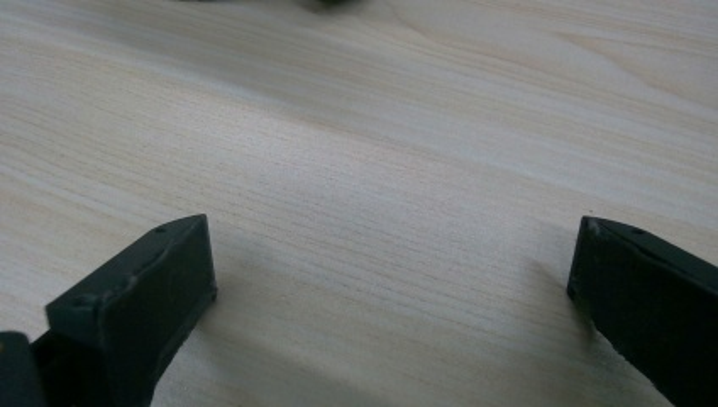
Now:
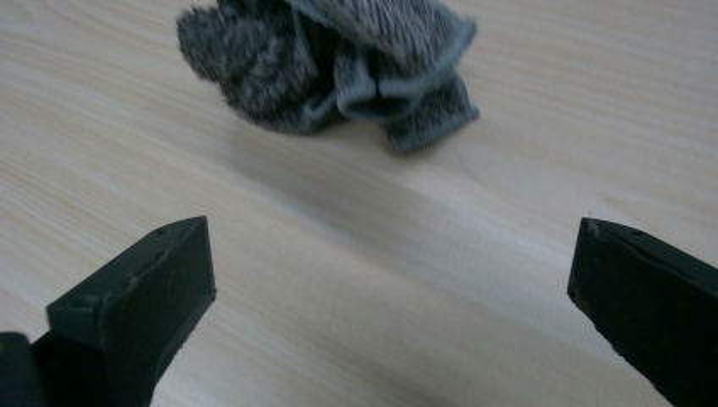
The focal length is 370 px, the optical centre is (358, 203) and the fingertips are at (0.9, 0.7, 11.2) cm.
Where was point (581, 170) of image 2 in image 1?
[533, 11]
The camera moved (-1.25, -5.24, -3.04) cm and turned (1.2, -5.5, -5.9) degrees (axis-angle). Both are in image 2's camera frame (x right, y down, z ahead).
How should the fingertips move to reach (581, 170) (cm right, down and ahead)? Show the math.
Same point in image 1: (533, 11)
Lens distortion: small
With the camera's turn undone = (533, 11) rotated by (-1.2, 5.5, 5.9) degrees = (596, 32)
Shift in y = 32 - 170 = -138 px
Pixels from centre = 32 - 203 = -171 px
Depth = (focal length * move down - pixels from centre * move ahead) / shift = (370 * (-5.24) - (-171) * (-3.04)) / (-138) = (-1938.8 - 519.84) / (-138) = -2458.64 / (-138) = 17.8 cm
Right of the camera ≈ 10.9 cm
Down from the camera ≈ -1.6 cm
Offset = (right, down, depth) - fingertips = (10.9, -1.6, 17.8) - (0.9, 0.7, 11.2) = (10.0, -2.3, 6.6) cm
Between the fingers? no
